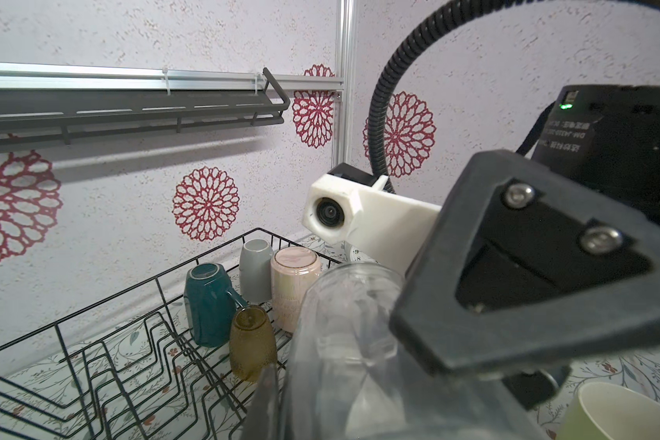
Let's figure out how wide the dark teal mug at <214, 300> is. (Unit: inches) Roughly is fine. 3 in
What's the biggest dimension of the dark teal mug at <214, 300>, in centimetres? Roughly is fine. 12 cm
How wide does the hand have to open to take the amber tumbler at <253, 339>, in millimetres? 64 mm
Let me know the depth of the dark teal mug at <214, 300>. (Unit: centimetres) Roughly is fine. 40 cm
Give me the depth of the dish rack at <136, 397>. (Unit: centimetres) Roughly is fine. 38 cm
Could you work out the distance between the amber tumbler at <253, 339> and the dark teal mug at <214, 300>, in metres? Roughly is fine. 0.09 m
